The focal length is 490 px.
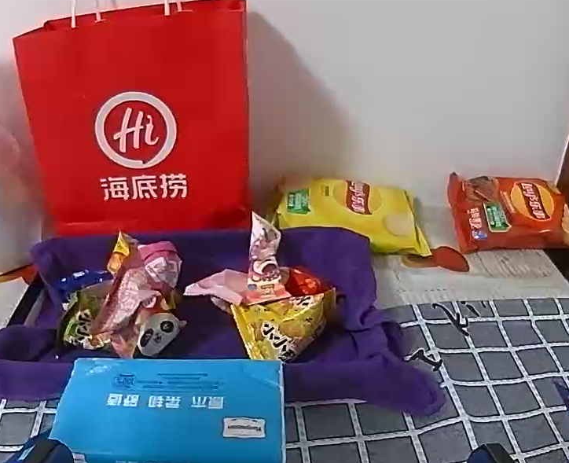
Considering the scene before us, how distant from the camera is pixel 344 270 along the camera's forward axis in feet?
1.556

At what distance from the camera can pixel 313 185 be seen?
58.5cm

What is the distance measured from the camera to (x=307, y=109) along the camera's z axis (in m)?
0.579

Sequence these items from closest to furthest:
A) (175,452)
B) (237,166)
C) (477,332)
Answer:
1. (175,452)
2. (477,332)
3. (237,166)

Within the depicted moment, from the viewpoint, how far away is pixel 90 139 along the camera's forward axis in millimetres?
466

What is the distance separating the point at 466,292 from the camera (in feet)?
1.615

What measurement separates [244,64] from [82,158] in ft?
0.639

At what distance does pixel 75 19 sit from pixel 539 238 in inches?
24.45

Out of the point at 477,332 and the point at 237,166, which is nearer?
the point at 477,332

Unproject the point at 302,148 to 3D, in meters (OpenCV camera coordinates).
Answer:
(0.022, -0.105, 0.606)

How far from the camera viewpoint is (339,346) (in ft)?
1.316

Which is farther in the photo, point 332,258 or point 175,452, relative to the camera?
point 332,258

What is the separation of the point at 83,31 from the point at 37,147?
0.137 metres

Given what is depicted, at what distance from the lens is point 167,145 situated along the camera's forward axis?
476 millimetres

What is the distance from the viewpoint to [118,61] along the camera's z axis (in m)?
0.423

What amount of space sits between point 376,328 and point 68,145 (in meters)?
0.355

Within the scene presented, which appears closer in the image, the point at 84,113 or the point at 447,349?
the point at 447,349

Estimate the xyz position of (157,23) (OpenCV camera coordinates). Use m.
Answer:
(-0.113, -0.194, 0.405)

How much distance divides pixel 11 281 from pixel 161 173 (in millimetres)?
224

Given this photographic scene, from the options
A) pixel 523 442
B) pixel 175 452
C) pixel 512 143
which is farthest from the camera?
pixel 512 143

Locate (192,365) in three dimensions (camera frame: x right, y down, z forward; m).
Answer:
(-0.064, 0.091, 0.319)

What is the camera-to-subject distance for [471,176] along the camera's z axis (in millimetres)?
641

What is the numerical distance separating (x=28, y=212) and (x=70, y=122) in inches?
5.18
